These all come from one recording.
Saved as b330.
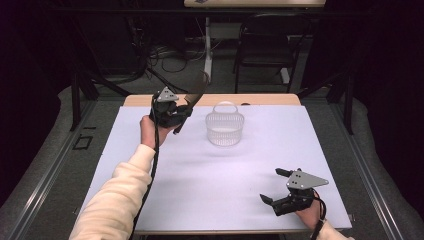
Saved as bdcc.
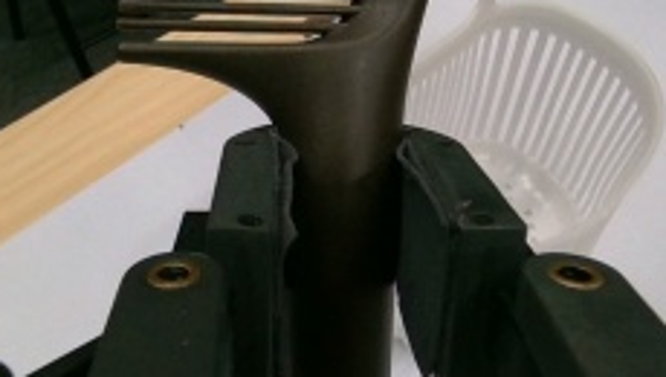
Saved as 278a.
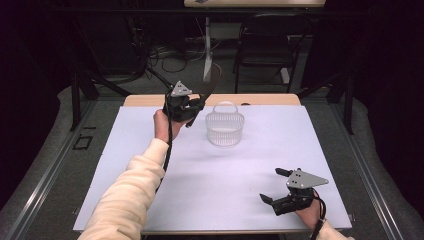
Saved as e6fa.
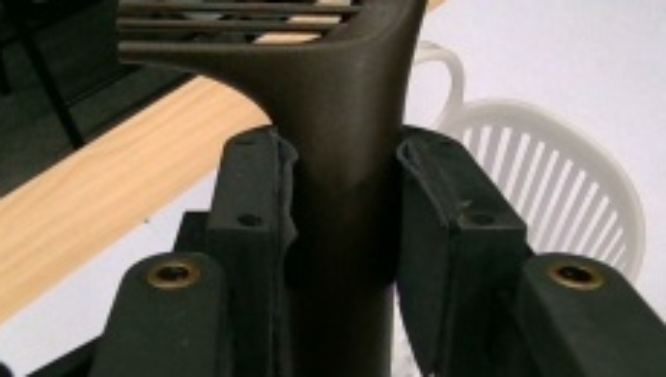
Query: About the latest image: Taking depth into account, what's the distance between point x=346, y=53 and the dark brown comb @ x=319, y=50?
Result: ~0.4 cm
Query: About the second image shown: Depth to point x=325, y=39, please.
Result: 9.7 cm or so.
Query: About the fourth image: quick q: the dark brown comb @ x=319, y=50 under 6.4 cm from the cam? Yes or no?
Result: no
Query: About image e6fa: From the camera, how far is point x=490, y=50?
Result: 44.0 cm.
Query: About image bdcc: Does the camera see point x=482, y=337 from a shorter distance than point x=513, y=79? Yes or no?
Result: yes
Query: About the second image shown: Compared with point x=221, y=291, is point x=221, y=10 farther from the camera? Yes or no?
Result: yes
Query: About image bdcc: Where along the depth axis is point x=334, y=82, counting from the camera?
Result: 9.7 cm.
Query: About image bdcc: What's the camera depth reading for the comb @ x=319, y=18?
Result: About 10.1 cm from the camera.
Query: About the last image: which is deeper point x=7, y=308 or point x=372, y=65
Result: The more distant is point x=7, y=308.
